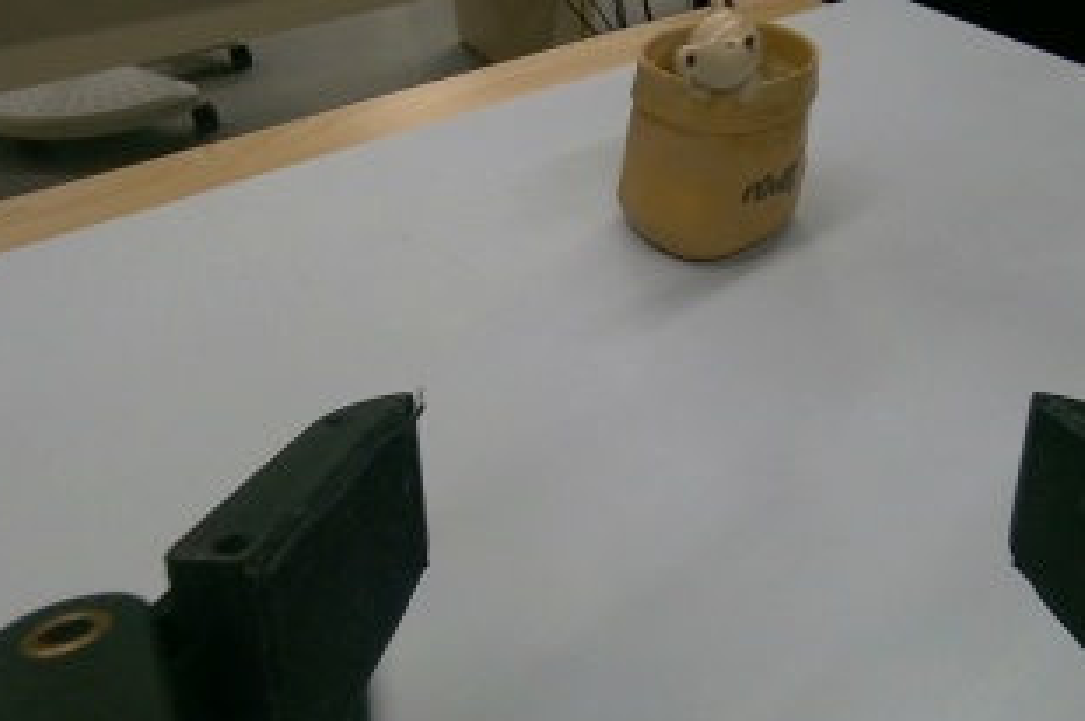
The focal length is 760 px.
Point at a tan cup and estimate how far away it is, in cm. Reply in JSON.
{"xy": [715, 145], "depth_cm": 29.9}
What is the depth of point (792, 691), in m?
0.202
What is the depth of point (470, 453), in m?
0.259
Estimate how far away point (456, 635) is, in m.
0.212
